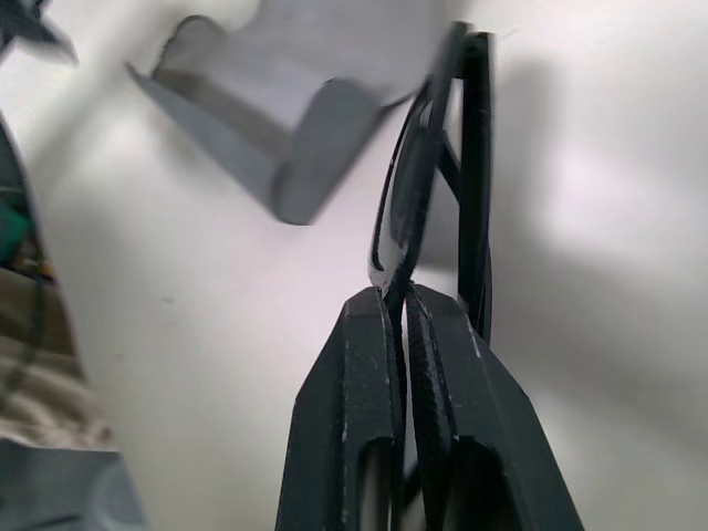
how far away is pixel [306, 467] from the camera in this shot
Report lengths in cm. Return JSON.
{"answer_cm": 5.7}

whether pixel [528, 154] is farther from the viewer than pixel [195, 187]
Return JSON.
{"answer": false}

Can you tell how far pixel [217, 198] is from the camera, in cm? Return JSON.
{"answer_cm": 20.8}

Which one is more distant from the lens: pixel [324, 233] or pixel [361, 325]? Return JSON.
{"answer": "pixel [324, 233]"}

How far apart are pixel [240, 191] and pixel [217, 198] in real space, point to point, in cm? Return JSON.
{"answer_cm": 1.5}

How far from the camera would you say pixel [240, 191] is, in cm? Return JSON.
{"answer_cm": 20.1}

